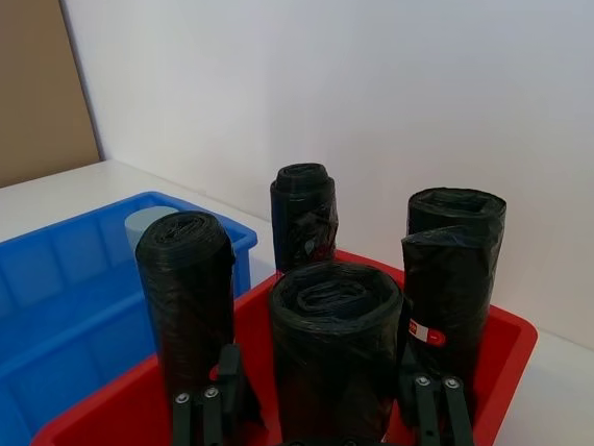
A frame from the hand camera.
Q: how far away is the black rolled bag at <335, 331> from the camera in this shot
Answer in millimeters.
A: Approx. 141 millimeters.
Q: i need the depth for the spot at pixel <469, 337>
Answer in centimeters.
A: Approx. 21.8 centimeters.
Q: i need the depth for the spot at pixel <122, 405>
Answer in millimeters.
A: Approx. 225 millimeters.
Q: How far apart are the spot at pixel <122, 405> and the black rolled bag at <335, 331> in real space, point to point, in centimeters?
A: Approx. 15.2 centimeters.
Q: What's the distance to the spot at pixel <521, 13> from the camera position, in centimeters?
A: Approx. 27.5 centimeters.
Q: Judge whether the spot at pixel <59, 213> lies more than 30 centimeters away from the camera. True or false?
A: True.
